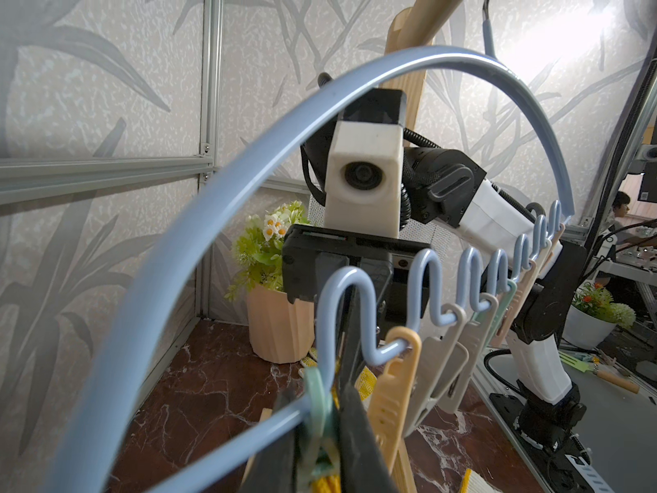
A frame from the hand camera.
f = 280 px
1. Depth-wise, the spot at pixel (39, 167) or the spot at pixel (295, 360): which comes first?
Pretty sure it's the spot at pixel (39, 167).
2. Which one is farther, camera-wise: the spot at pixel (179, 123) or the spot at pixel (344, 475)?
I'd go with the spot at pixel (179, 123).
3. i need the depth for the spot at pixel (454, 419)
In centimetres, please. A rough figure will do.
The spot at pixel (454, 419) sits about 58 cm away.
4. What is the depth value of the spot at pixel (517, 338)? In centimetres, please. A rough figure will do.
Maybe 41 cm.
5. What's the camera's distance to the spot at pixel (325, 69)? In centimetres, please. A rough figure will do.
Estimated at 65 cm.
